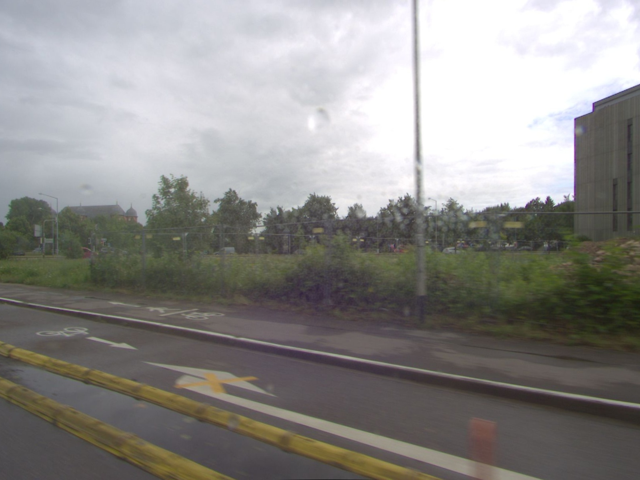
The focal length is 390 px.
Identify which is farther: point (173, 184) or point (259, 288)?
point (173, 184)

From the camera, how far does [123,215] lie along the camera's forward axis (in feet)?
50.1

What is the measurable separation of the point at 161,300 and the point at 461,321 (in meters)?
7.74

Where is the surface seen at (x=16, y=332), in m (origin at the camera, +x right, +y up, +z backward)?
(-5.65, -1.66, -7.40)

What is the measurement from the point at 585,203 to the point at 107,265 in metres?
75.8

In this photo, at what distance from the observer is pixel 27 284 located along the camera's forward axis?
51.1 feet

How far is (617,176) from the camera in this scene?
6196cm

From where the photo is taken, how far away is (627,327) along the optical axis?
584cm

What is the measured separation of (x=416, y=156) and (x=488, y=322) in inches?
120

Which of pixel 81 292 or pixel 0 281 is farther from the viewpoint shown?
pixel 0 281

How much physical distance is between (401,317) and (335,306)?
163 cm

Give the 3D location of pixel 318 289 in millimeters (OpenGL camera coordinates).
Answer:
(-37, -1088, -9040)

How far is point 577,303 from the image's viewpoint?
21.1 feet

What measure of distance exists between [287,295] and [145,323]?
3282 millimetres

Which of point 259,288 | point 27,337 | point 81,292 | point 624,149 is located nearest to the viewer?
point 27,337

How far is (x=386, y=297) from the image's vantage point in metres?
7.94

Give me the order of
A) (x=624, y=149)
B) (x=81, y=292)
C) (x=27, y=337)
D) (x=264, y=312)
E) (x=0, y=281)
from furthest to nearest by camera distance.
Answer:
(x=624, y=149) → (x=0, y=281) → (x=81, y=292) → (x=264, y=312) → (x=27, y=337)

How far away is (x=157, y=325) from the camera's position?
24.9 feet

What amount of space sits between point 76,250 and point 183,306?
154 feet

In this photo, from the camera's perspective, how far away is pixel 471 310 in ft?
23.8

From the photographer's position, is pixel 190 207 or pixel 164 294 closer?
pixel 164 294

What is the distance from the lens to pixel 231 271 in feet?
37.6

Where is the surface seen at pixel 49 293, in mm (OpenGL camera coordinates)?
(-8644, -1627, -12700)
